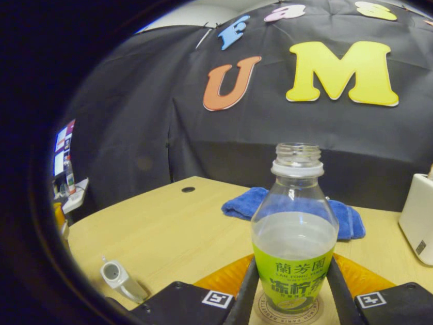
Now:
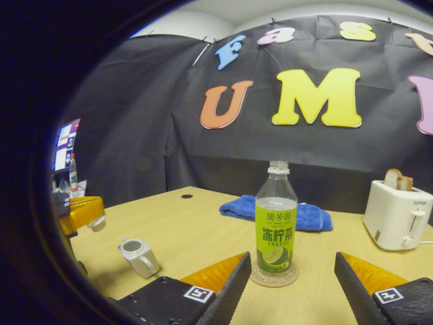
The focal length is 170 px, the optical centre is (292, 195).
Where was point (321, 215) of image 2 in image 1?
[350, 216]
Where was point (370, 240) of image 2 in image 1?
[410, 250]
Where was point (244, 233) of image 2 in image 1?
[251, 241]
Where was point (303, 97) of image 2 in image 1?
[323, 70]
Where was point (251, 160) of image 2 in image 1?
[262, 145]
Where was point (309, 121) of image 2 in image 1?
[333, 97]
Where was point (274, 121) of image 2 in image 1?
[289, 97]
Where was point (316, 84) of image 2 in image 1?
[339, 56]
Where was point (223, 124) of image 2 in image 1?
[228, 104]
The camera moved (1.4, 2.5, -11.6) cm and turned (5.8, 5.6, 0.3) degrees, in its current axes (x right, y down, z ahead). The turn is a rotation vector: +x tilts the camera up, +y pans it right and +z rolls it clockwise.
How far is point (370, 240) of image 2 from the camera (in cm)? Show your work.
Match in image 1: (410, 250)
Lens distortion: too large to triangulate
Depth ≈ 37.4 cm
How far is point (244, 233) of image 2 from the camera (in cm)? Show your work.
Match in image 1: (251, 241)
Lens distortion: too large to triangulate
Depth ≈ 37.2 cm
